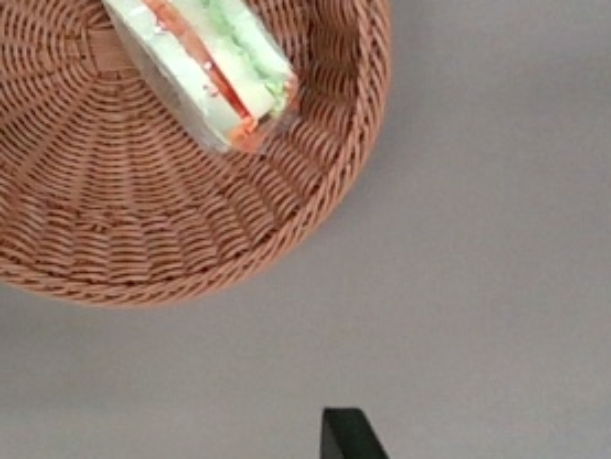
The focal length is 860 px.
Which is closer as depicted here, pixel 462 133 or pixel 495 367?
pixel 462 133

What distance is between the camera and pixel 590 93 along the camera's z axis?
529 mm

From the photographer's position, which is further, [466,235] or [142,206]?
[466,235]

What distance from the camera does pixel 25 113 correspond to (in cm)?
47.9

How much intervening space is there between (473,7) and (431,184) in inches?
4.41

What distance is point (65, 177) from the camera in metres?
0.500

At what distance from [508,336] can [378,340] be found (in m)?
0.087

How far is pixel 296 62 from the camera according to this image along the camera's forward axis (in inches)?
19.00

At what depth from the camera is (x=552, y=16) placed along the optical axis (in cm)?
50.4

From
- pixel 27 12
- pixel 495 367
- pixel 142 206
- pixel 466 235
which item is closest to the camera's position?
pixel 27 12

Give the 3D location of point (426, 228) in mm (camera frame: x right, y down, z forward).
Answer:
(75, -2, 561)

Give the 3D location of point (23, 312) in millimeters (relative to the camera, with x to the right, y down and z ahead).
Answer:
(-188, 55, 560)

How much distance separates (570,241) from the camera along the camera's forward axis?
1.888 feet

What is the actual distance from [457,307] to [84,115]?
0.275 meters

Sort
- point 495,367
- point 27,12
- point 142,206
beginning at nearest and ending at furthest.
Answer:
point 27,12 → point 142,206 → point 495,367

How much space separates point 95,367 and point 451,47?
1.031 feet

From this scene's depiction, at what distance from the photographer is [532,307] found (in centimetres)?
59.6

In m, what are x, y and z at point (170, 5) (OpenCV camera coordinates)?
(-0.066, -0.110, 0.408)

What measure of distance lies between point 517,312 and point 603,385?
0.089m

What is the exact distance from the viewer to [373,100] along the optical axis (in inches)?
18.03

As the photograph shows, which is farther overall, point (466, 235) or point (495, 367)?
point (495, 367)

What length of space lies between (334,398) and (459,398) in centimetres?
8.7

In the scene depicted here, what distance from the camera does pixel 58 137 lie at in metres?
0.491
